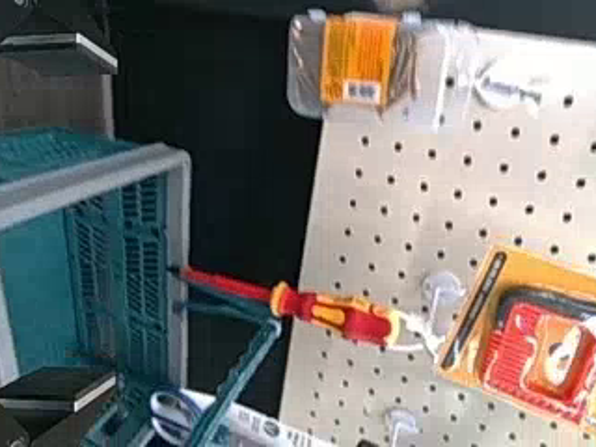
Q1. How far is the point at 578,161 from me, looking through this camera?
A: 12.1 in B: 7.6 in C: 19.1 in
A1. A

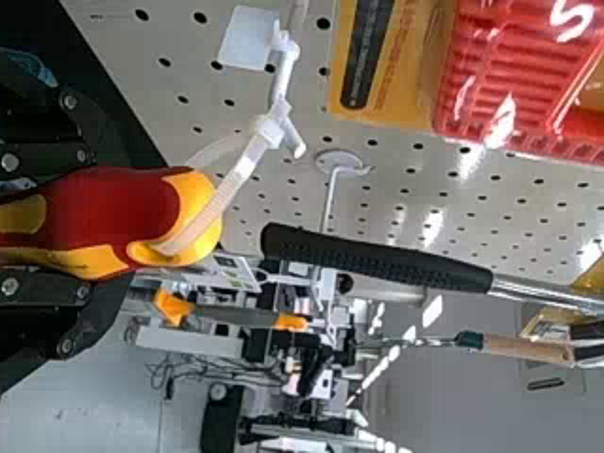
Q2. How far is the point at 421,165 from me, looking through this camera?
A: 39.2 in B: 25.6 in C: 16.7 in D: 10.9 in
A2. D

